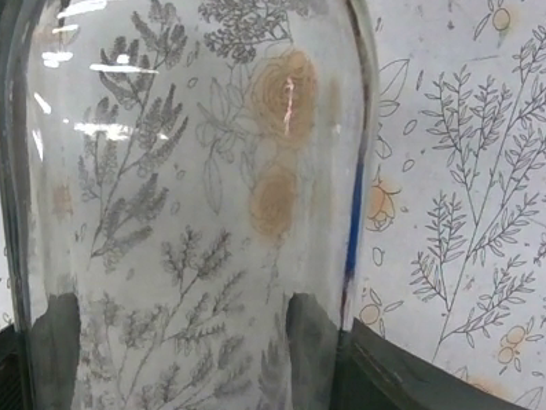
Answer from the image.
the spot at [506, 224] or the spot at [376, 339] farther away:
the spot at [506, 224]
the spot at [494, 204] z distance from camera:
274 millimetres
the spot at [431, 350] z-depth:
276 millimetres
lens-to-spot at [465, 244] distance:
272 millimetres
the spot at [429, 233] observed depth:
265 millimetres
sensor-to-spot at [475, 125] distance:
264 millimetres
